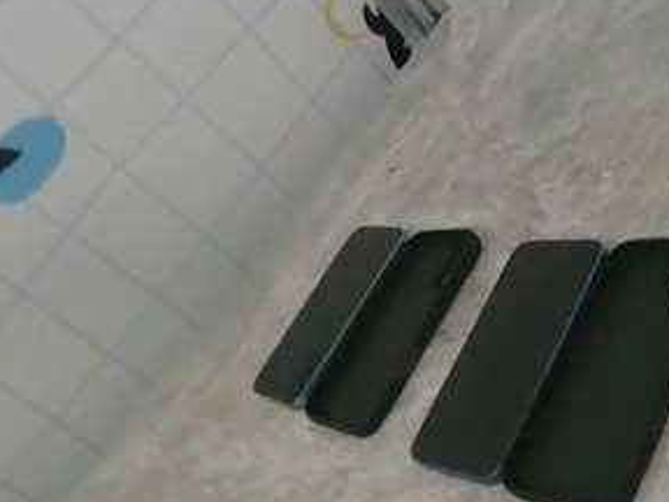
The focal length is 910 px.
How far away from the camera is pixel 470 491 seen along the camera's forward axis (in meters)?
0.452

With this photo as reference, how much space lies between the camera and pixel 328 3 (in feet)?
2.971

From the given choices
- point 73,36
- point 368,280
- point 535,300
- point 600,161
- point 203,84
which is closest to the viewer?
point 535,300

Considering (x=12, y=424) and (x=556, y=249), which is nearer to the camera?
(x=556, y=249)

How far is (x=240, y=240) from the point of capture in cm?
88.5

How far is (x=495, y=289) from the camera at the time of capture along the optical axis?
0.527 metres

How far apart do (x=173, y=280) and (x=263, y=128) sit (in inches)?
6.57

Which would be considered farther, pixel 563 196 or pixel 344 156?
pixel 344 156

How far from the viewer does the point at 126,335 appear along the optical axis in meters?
0.842

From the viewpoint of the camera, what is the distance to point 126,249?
834mm

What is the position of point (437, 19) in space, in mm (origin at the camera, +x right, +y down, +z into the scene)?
(108, -240, 936)

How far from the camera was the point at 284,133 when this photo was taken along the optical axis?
896 mm

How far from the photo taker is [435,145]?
71.9 centimetres

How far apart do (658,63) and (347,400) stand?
0.296 metres

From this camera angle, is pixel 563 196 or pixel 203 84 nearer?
pixel 563 196

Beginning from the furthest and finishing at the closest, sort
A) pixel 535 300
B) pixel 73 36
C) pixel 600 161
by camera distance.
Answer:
1. pixel 73 36
2. pixel 600 161
3. pixel 535 300

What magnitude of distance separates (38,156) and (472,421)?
481 millimetres

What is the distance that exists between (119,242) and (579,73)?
42.9cm

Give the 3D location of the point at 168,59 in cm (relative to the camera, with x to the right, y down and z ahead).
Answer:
(-14.7, -17.3, 83.3)

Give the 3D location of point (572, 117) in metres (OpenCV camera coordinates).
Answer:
(0.163, -0.091, 0.606)

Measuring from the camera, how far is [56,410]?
819mm

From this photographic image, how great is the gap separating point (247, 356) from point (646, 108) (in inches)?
13.70

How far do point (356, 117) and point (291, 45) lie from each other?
9.9cm
